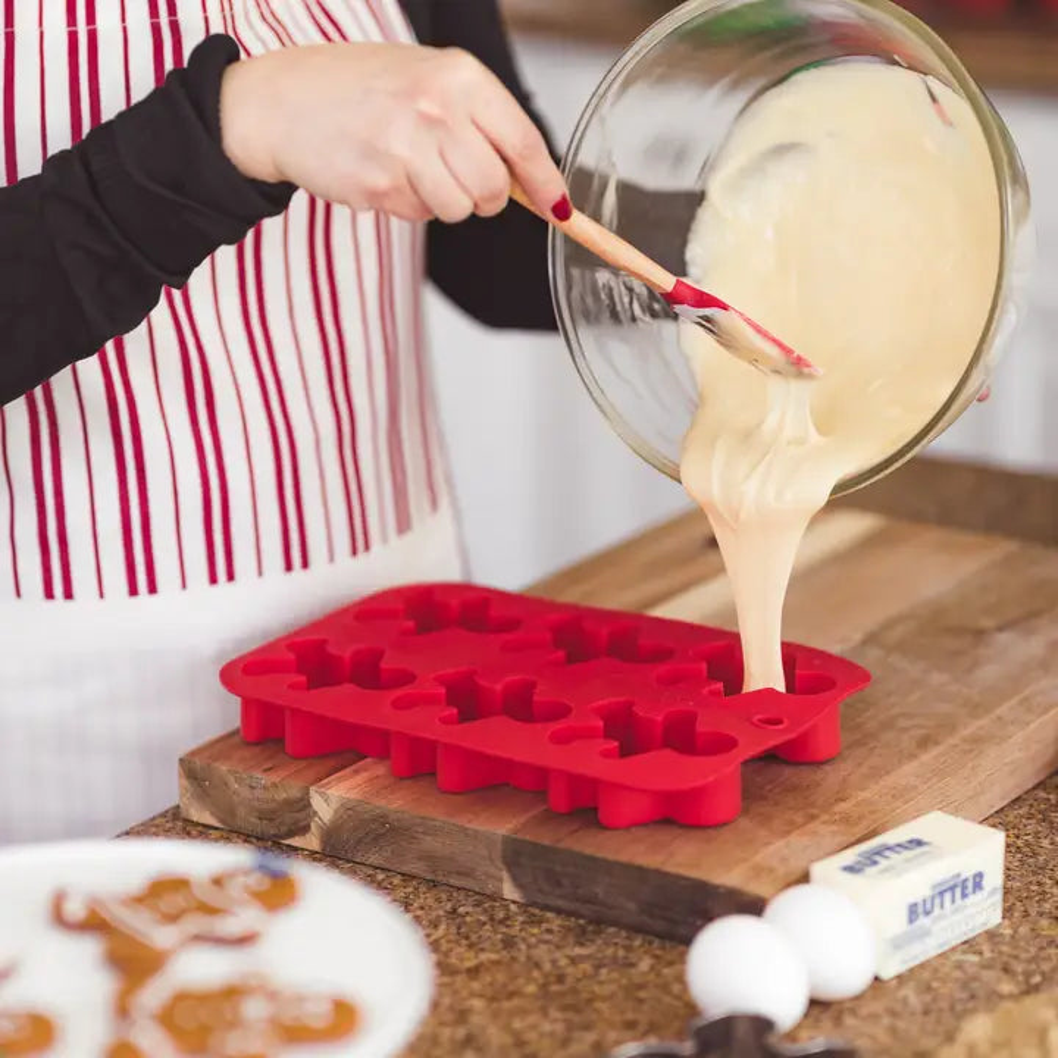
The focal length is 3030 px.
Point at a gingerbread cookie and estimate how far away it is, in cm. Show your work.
Location: (177, 917)
Opposite edges: (59, 923), (297, 888)
Apparent size = sqrt((297 - 59)^2 + (923 - 888)^2) = 241 px
Actual size: about 8.8 cm
Depth = focal length * actual size / apparent size = 3030 * 8.8 / 241 = 110.6 cm
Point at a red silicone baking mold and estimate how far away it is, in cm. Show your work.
Location: (542, 700)
Opposite edges: (221, 673), (838, 731)
Apparent size = sqrt((838 - 221)^2 + (731 - 673)^2) = 620 px
Actual size: about 26.4 cm
Depth = focal length * actual size / apparent size = 3030 * 26.4 / 620 = 129.0 cm
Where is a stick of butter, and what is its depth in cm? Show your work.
Location: (922, 886)
Opposite edges: (811, 880), (1002, 867)
Apparent size = sqrt((1002 - 811)^2 + (880 - 867)^2) = 191 px
Actual size: about 7.3 cm
Depth = focal length * actual size / apparent size = 3030 * 7.3 / 191 = 115.8 cm
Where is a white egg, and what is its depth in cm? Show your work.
Location: (747, 972)
Opposite edges: (692, 942), (807, 1004)
Apparent size = sqrt((807 - 692)^2 + (1004 - 942)^2) = 131 px
Actual size: about 4.6 cm
Depth = focal length * actual size / apparent size = 3030 * 4.6 / 131 = 106.4 cm
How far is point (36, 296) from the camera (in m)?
1.252
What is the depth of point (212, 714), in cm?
143.0
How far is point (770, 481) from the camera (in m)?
1.312
